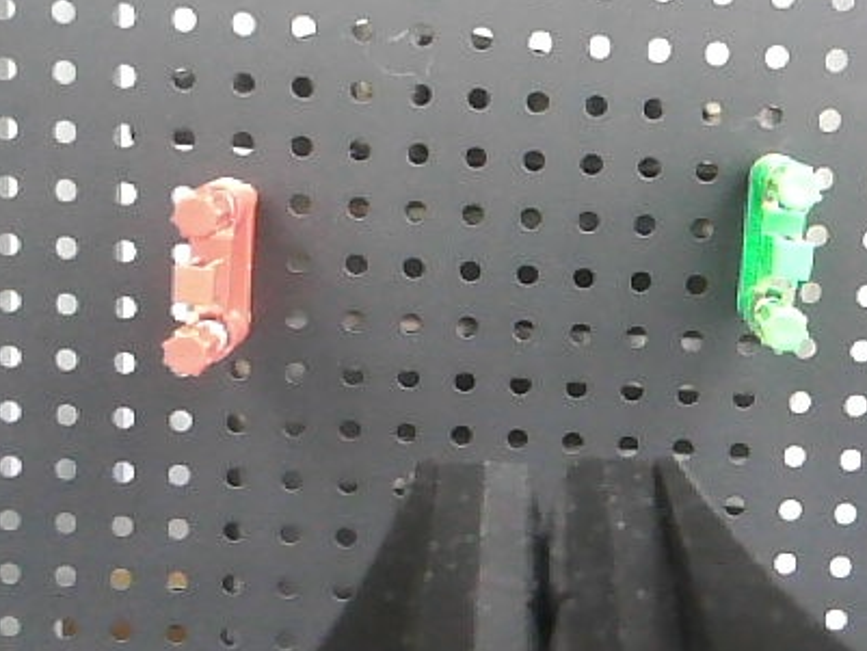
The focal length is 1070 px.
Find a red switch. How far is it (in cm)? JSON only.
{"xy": [215, 213], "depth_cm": 27.2}
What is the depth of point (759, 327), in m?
0.277
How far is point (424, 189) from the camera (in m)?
0.306
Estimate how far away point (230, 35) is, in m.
0.298
